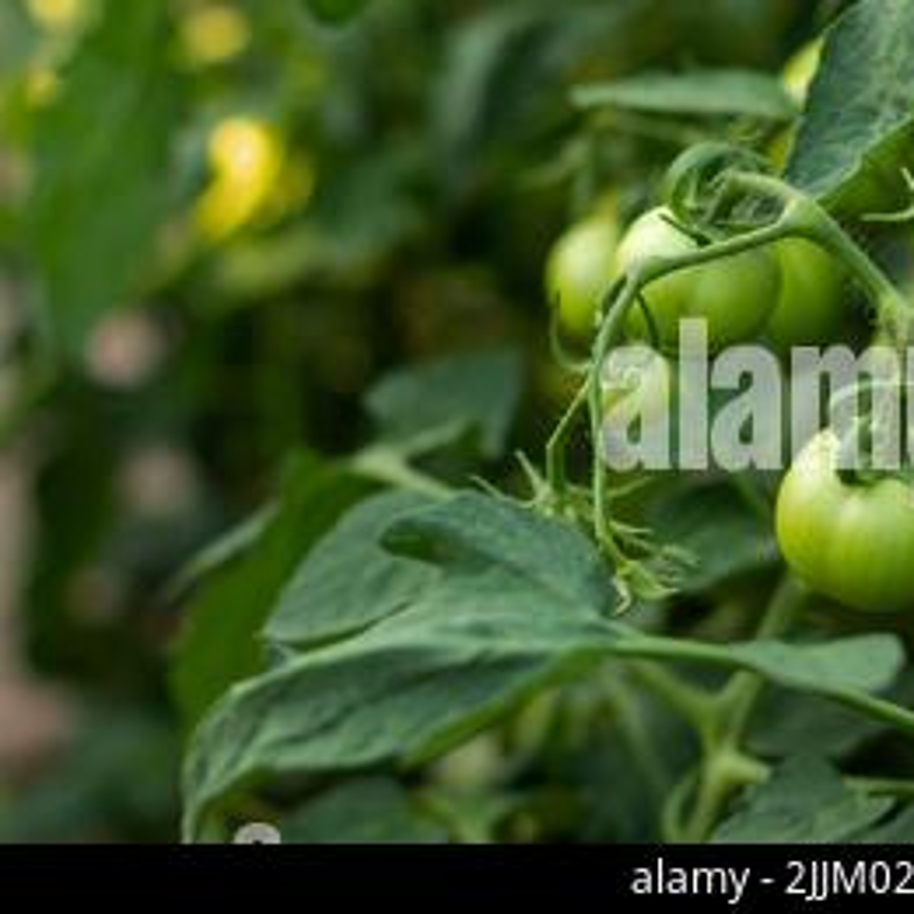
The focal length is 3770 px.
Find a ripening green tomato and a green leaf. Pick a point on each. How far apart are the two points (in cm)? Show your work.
Ripening green tomato: at (870, 534), depth ≈ 98.8 cm
Green leaf: at (393, 688), depth ≈ 91.3 cm
Difference in the image plane ≈ 12.2 cm
Depth difference = 98.8 - 91.3 = 7.5 cm
Straight-line distance = sqrt(difference in the image plane^2 + depth difference^2) = sqrt(12.2^2 + 7.5^2) = 14.3 cm
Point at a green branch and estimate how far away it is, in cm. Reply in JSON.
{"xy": [870, 709], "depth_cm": 96.1}
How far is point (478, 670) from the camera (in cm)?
90.6
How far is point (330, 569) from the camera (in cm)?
117.5
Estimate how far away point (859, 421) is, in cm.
98.3
